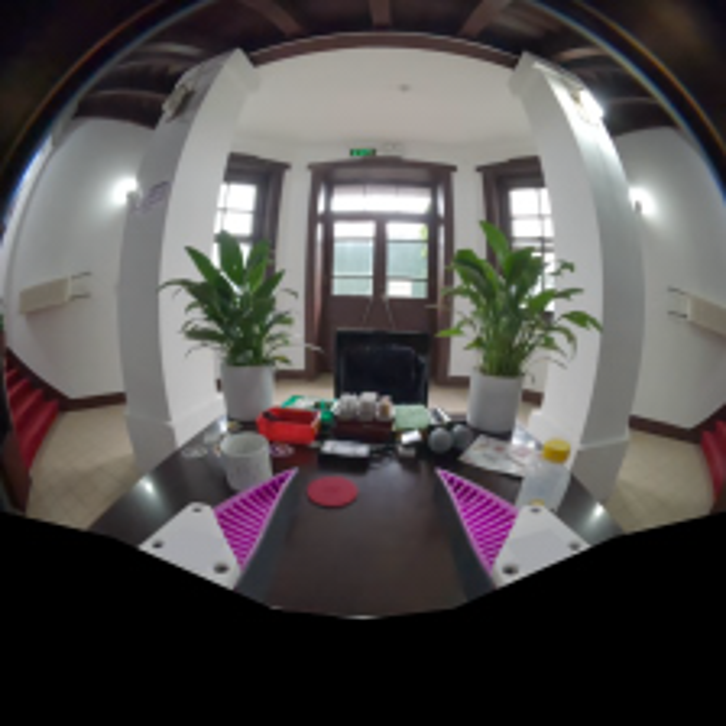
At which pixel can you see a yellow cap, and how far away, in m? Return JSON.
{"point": [555, 452], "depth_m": 0.27}
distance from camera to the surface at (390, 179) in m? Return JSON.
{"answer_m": 3.38}
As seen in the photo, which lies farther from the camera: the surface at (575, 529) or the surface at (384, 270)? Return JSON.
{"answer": "surface at (384, 270)"}
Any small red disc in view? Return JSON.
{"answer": true}
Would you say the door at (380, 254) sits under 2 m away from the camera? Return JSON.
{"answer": false}
